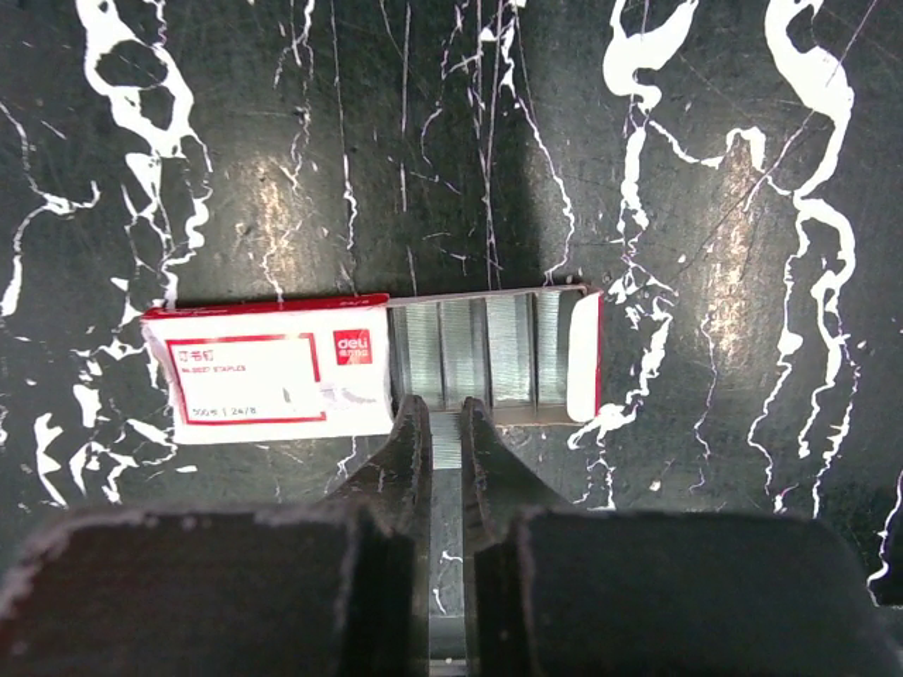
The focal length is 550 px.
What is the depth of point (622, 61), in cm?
13.8
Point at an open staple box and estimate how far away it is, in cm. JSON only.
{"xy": [374, 364], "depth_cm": 15.3}
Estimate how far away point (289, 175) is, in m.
0.147
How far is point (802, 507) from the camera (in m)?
0.182
